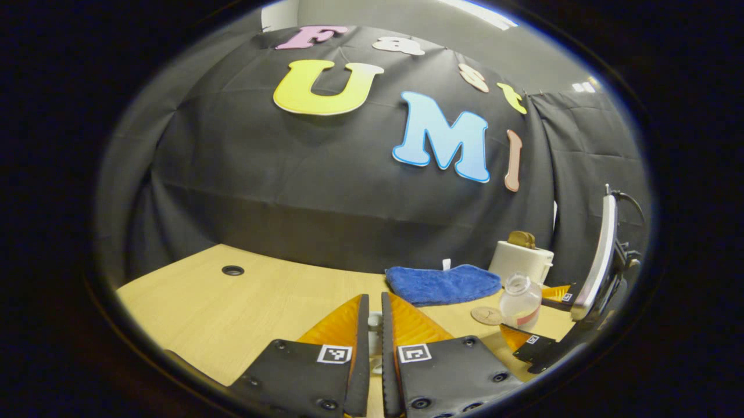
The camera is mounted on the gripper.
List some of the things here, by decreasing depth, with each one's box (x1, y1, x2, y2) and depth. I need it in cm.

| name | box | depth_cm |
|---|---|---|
| blue letter M | [392, 91, 489, 183] | 53.2 |
| blue towel | [385, 264, 501, 307] | 47.1 |
| yellow letter U | [274, 60, 384, 116] | 43.7 |
| round wooden coaster | [471, 307, 503, 325] | 30.9 |

